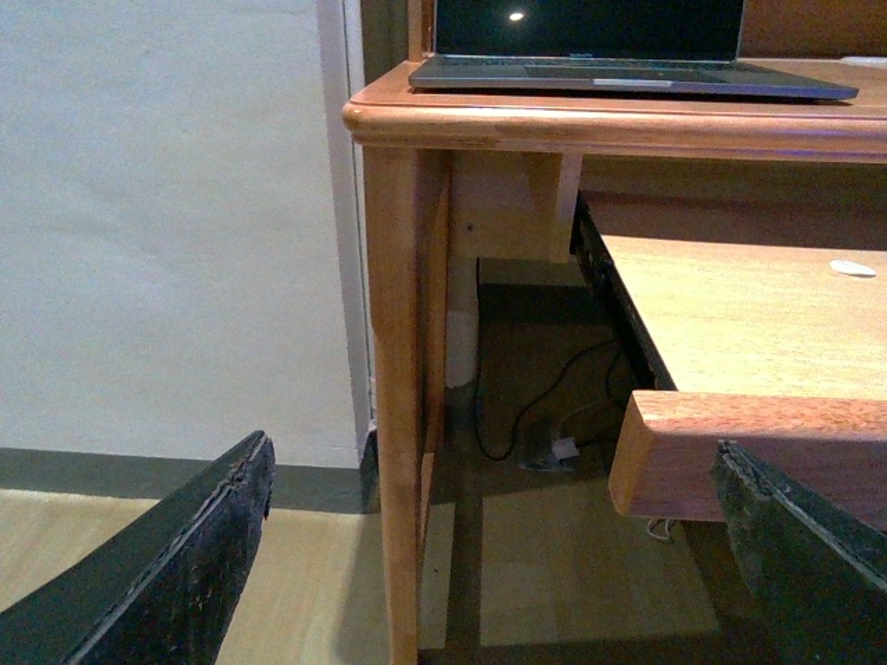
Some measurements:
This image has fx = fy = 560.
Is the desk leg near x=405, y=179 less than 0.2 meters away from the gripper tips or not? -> no
